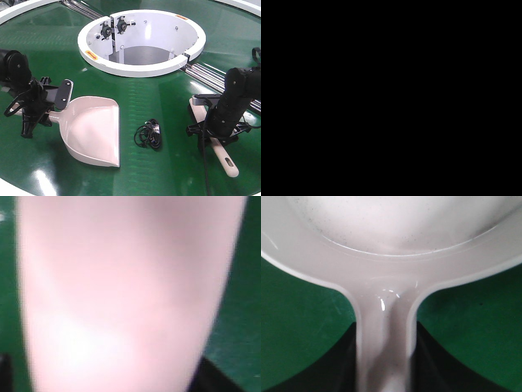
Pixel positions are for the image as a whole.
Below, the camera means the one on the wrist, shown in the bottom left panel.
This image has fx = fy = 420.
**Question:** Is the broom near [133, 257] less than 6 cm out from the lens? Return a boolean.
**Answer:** False

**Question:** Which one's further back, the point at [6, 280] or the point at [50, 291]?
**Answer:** point at [6, 280]

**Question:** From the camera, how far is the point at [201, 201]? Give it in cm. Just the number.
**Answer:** 8.3

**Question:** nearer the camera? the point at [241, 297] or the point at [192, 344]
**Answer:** point at [192, 344]

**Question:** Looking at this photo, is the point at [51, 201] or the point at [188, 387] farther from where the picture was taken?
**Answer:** point at [188, 387]

